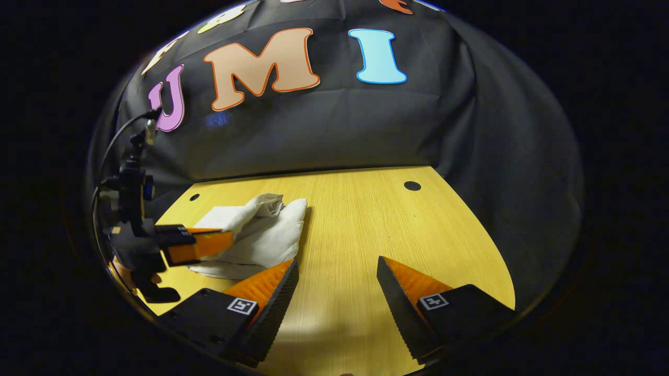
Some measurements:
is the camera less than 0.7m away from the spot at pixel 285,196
yes

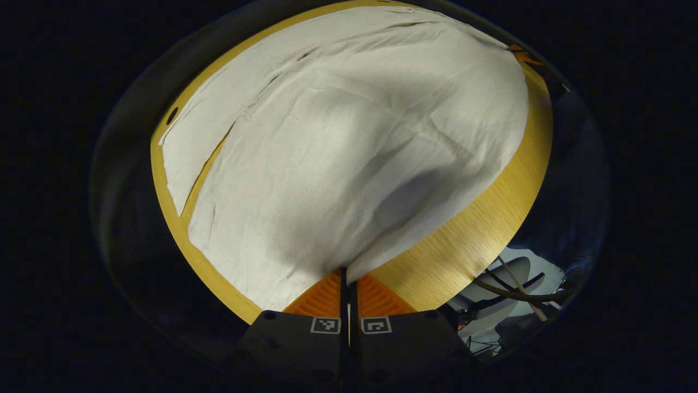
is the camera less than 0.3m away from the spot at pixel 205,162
yes

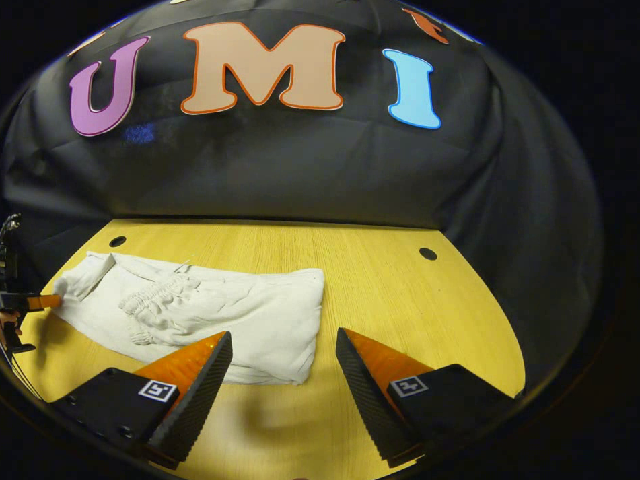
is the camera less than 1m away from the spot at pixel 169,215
yes

